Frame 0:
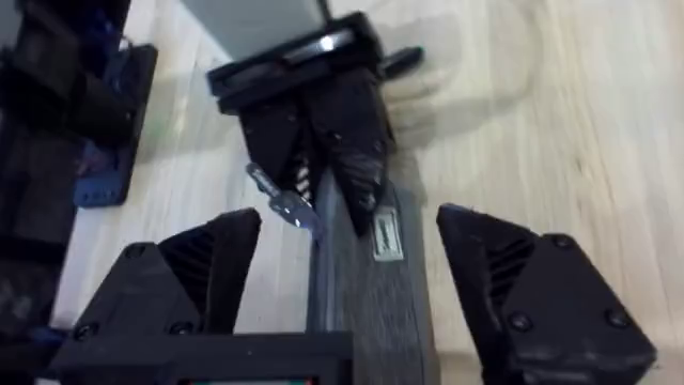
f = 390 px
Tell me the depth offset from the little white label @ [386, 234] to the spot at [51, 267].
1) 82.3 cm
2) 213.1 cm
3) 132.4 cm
3
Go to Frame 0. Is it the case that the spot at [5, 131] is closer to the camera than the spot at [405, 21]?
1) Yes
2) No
2
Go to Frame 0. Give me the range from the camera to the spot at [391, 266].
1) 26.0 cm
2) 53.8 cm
1
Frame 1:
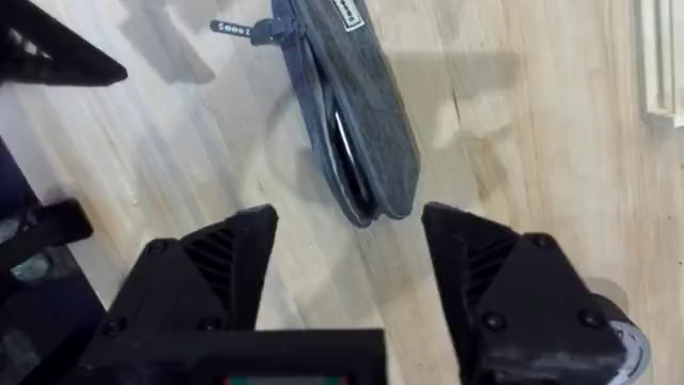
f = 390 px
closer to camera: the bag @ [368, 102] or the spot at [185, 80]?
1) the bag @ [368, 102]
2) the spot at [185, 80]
1
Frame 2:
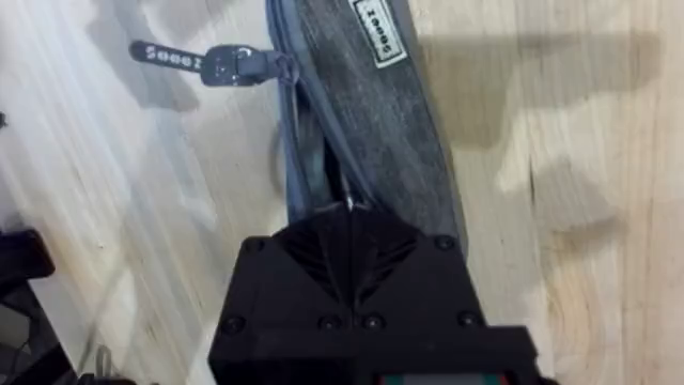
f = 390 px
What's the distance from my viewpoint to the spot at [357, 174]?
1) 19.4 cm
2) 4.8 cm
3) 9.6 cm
1
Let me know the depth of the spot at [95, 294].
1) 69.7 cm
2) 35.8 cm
2
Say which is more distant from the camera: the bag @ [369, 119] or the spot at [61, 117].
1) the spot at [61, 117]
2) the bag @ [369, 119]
1
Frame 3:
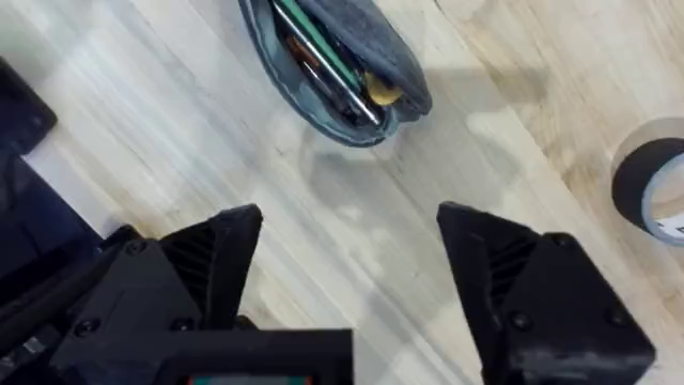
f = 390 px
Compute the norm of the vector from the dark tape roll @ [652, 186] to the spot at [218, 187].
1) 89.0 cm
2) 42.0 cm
2
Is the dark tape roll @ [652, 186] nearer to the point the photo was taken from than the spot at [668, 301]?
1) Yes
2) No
1
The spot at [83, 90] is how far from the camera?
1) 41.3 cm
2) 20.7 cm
1
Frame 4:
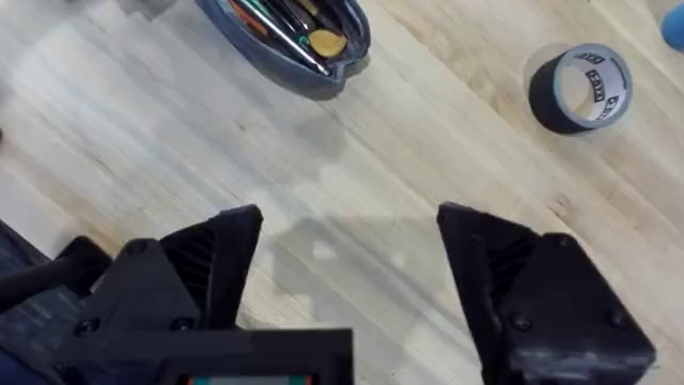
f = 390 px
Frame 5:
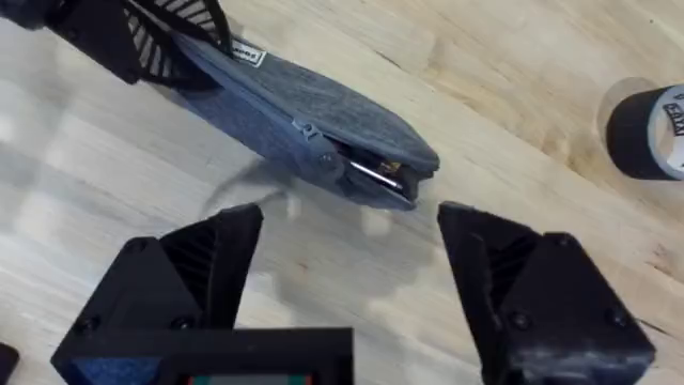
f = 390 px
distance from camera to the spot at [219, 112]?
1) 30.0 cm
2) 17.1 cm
1
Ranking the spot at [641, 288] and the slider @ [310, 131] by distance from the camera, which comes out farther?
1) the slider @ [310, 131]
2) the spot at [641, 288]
2
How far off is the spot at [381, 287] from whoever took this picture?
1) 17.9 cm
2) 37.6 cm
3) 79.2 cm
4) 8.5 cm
2
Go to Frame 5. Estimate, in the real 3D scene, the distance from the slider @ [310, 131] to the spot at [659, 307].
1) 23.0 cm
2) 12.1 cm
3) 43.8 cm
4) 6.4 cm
3
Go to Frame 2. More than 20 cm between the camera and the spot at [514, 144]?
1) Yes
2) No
1
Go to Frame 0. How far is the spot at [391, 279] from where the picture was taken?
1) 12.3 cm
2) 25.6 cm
2
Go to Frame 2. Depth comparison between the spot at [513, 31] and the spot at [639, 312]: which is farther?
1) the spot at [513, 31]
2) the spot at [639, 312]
2
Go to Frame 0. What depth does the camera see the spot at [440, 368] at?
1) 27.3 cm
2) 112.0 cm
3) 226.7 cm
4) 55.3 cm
1
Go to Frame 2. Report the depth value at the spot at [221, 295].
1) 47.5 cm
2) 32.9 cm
2
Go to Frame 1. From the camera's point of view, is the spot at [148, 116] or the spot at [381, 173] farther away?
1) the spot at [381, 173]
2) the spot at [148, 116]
2
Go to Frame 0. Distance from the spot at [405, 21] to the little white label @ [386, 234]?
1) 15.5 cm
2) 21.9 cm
2
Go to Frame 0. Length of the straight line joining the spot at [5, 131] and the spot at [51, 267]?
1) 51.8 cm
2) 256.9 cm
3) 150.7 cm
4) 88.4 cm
4
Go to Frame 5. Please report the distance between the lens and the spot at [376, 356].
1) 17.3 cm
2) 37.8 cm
2
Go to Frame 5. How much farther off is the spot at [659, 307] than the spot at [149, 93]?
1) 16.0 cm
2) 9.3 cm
2
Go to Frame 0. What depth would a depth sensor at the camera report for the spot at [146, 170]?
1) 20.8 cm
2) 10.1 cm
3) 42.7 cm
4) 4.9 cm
3
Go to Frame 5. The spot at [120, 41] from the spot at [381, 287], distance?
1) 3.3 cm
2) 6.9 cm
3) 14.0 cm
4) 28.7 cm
4
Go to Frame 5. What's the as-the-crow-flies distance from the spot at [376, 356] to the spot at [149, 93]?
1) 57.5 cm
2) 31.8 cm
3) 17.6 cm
2
